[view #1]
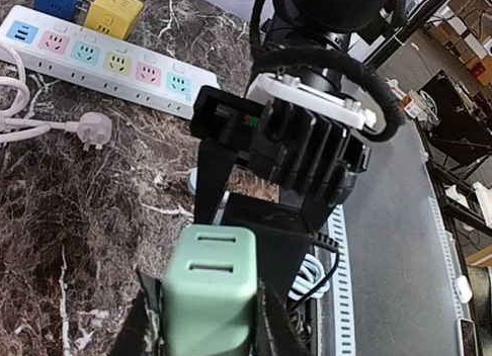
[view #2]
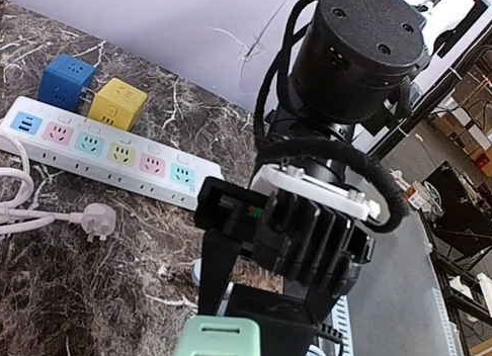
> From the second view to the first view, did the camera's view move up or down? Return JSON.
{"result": "down"}
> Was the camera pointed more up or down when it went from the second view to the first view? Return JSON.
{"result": "down"}
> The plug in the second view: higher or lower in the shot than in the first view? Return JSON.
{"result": "lower"}
